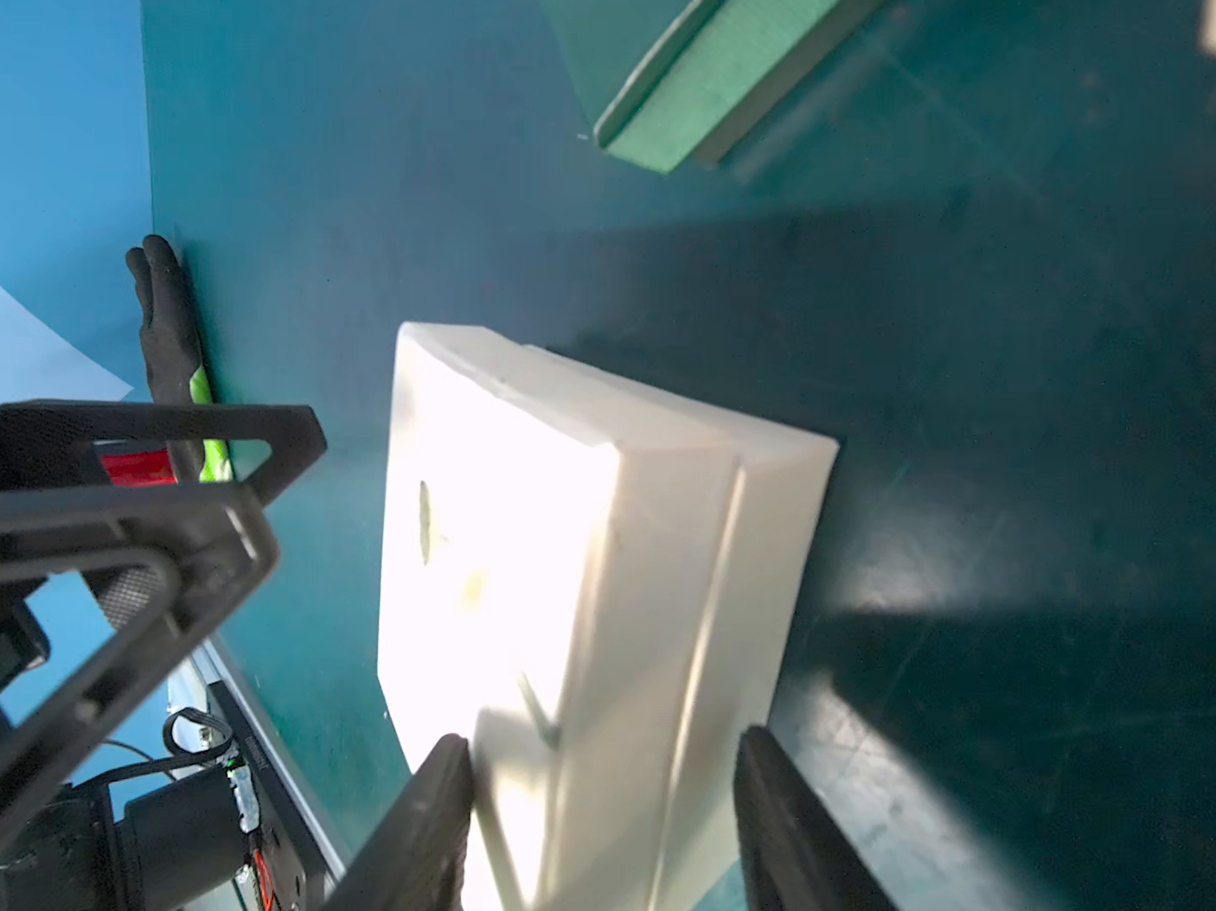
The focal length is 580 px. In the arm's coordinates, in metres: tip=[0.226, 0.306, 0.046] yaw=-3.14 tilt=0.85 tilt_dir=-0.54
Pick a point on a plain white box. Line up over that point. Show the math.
Plain white box: at (601, 513)
Spot straight below the gripper: (593, 782)
Offset right in the picture ≈ 0.017 m
Offset up in the picture ≈ 0.046 m
Picture right, in the arm's axes = (cos(yaw), sin(yaw)) = (cos(-3.14), sin(-3.14)) = (-1.000, -0.002)
Picture up, in the arm's axes = (-sin(yaw), cos(yaw)) = (0.002, -1.000)
Move = offset right × picture right + offset up × picture up = 0.017 × (-1.000, -0.002) + 0.046 × (0.002, -1.000) = (-0.017, -0.046) m
Target = tip + move = (0.226, 0.306) + (-0.017, -0.046) = (0.209, 0.260) m
Distance to move = √((-0.017)² + (-0.046)²) = 0.049 m
Lined up already (within 0.02 m)? 0.049 ≥ 0.02, so no
